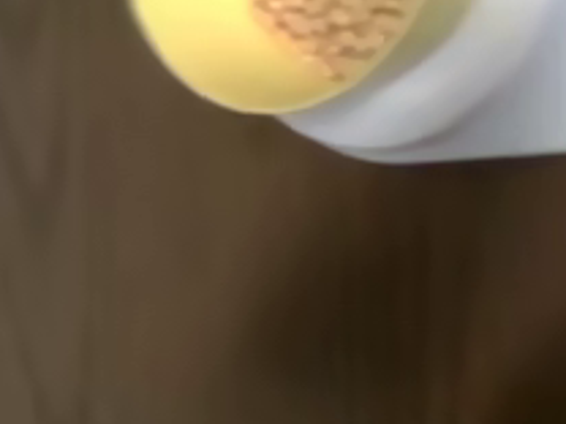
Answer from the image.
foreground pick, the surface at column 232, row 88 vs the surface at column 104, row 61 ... surface at column 232, row 88
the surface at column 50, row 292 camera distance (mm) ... 473
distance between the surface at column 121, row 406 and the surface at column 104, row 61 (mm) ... 159
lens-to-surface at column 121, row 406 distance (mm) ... 442
